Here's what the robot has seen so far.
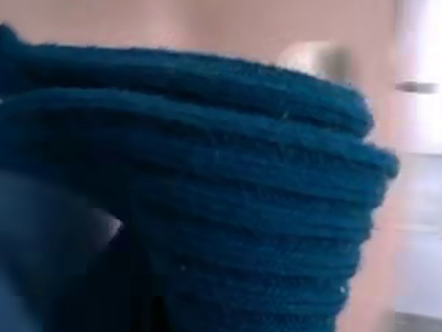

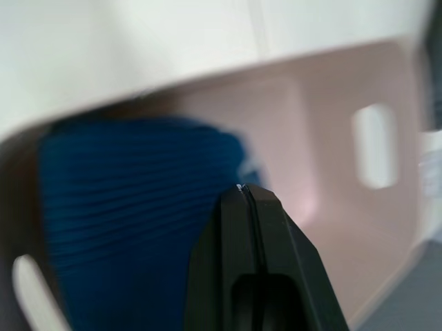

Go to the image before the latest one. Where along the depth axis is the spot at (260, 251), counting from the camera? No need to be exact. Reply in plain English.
The spot at (260, 251) is at a depth of 53 mm.

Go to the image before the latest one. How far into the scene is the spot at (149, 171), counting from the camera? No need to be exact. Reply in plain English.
In camera coordinates, the spot at (149, 171) has a depth of 56 mm.

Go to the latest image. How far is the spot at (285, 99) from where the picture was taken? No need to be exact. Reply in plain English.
Judging by eye, the spot at (285, 99) is 238 mm from the camera.

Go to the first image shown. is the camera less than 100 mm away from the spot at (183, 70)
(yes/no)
yes

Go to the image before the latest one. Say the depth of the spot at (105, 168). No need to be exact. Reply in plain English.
The spot at (105, 168) is at a depth of 60 mm.

